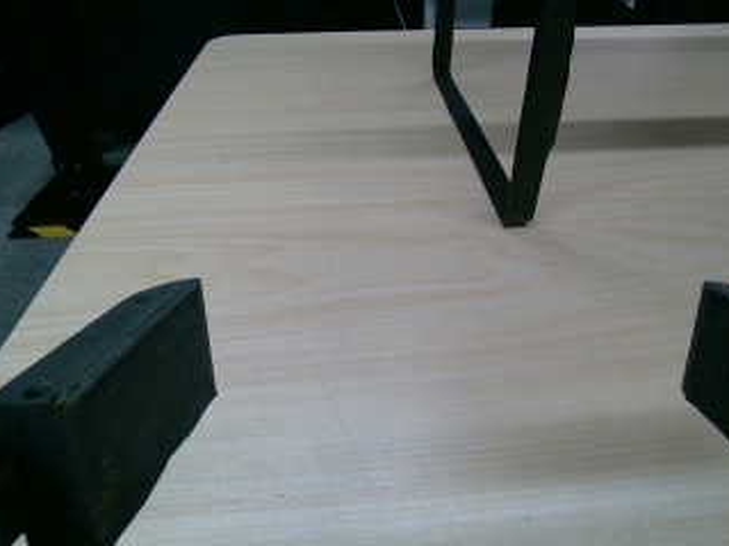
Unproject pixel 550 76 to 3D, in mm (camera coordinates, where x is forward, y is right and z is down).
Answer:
(170, 66, -70)

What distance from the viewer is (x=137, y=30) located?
56.05 inches

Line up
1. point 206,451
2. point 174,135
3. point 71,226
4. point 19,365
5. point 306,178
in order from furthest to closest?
point 71,226
point 174,135
point 306,178
point 19,365
point 206,451

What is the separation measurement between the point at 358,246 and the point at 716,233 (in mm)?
158

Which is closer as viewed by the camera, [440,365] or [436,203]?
[440,365]

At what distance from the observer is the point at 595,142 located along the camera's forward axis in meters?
0.279

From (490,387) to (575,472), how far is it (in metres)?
0.034

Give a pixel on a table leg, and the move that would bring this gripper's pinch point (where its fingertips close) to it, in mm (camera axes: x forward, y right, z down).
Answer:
(536,126), offset (70, 47, -63)

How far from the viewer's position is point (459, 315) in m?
0.177

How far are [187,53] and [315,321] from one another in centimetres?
156.1

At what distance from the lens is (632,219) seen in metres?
0.218

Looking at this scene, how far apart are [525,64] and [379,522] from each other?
14.65 inches

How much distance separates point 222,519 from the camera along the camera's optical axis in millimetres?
127

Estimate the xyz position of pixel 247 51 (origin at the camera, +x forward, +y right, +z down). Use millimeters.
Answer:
(433, -100, -191)

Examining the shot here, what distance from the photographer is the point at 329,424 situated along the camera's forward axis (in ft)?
0.479

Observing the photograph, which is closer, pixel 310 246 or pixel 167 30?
pixel 310 246

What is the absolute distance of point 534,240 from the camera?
0.209m

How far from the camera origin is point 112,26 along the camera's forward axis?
4.591ft
